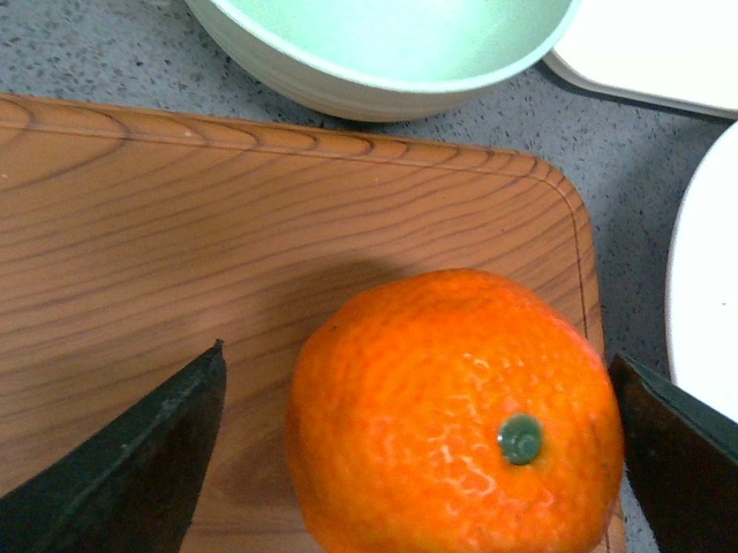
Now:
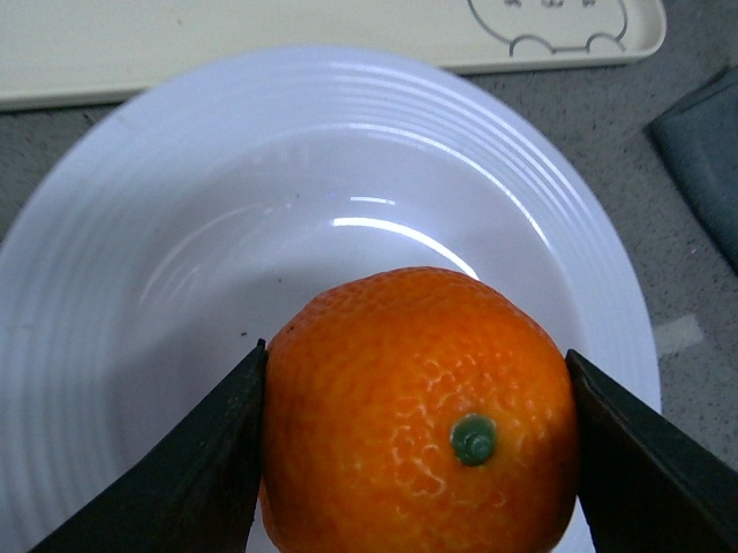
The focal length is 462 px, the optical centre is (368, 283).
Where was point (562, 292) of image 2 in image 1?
out of view
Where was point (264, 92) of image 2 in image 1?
out of view
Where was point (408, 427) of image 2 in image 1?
moved
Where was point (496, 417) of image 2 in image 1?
moved
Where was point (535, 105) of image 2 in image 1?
out of view
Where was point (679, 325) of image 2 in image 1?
out of view
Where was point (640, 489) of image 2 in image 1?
on the gripper
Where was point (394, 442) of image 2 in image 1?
moved
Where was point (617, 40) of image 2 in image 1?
out of view
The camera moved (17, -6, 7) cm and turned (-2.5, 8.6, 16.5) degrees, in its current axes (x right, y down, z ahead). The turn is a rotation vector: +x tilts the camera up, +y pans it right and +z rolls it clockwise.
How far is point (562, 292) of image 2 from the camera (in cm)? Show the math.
In image 1: out of view, so can't triangulate
Depth by eye ≈ 17.6 cm
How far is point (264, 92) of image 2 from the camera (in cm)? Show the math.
In image 1: out of view, so can't triangulate
Depth by eye ≈ 15.1 cm
